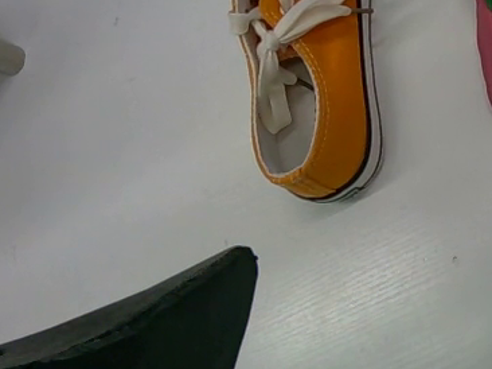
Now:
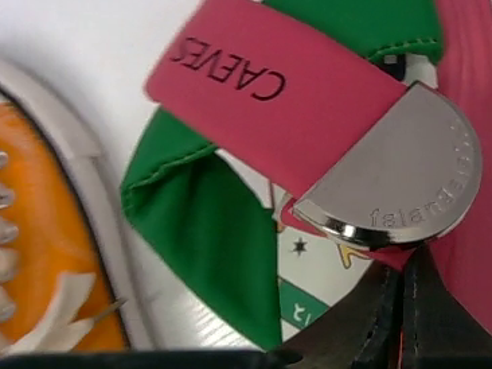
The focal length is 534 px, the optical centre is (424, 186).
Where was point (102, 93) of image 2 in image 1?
out of view
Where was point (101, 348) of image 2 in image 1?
[346, 40]
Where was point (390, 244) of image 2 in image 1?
moved
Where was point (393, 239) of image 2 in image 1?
moved
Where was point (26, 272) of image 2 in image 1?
out of view
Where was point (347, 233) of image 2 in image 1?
out of view
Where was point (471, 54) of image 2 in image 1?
out of view
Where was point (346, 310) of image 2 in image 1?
on the gripper
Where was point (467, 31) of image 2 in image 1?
out of view
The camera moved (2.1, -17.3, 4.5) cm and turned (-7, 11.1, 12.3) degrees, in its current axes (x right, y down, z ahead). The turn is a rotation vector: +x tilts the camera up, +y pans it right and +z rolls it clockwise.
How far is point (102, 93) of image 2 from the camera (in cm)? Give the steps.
Match in image 1: out of view, so can't triangulate
Depth by eye ≈ 26.9 cm
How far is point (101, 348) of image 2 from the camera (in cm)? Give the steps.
Match in image 1: (346, 40)
Lens distortion: too large to triangulate
Depth by eye ≈ 23.3 cm
